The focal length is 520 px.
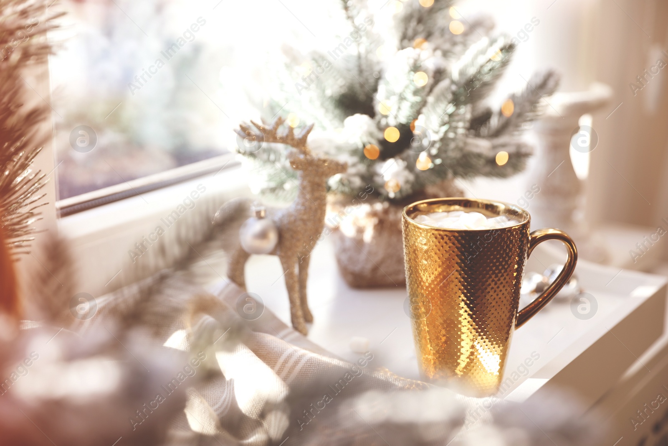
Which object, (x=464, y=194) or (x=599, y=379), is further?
(x=464, y=194)

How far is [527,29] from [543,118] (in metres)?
0.23

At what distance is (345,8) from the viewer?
0.67 metres

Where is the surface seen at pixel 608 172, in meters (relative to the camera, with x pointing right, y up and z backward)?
(0.95, 0.18, -1.80)

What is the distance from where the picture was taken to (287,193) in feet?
2.53

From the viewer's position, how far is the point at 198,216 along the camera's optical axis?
21 cm

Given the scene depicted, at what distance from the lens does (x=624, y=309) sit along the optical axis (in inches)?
26.3

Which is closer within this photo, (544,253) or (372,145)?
(372,145)

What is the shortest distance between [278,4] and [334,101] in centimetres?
39

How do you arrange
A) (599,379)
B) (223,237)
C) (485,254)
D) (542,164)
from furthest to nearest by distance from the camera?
(542,164)
(599,379)
(485,254)
(223,237)

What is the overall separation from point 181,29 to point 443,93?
50cm

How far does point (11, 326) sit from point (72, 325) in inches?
1.0

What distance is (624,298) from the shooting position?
74cm

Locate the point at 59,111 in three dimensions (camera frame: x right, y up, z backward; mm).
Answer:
(-344, 140, -651)

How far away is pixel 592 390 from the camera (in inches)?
22.6

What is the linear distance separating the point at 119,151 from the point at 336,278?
39 cm

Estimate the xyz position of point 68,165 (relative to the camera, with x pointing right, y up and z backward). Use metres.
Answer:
(-0.37, 0.08, -0.72)

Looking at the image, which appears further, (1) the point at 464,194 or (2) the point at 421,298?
(1) the point at 464,194

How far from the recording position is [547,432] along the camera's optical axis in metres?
0.22

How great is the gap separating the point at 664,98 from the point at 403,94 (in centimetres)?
150

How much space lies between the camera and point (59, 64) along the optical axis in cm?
70

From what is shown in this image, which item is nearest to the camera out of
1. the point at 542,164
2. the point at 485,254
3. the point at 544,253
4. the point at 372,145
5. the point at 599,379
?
the point at 485,254

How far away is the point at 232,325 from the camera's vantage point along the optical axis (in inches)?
8.6
